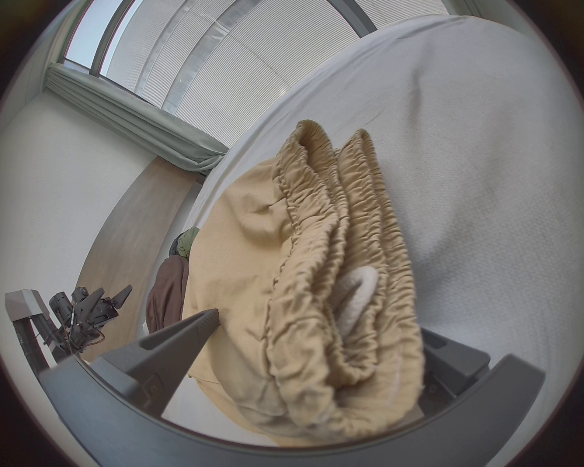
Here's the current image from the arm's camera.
1. I'd like to know the distance between the surface at (232,110) and the surface at (180,181).
66.2 cm
2. Estimate the true distance between the surface at (403,188) and the surface at (247,212).
10.9 cm
3. How far back from the lens is the surface at (180,181)?
103.7 cm
4. distance from camera to the surface at (232,110)?
92.1 cm
5. How far is the surface at (403,188) from me, looking through this camera?
8.0 cm
6. Between the surface at (247,212) and the surface at (160,294), which is nearer the lens?
the surface at (247,212)
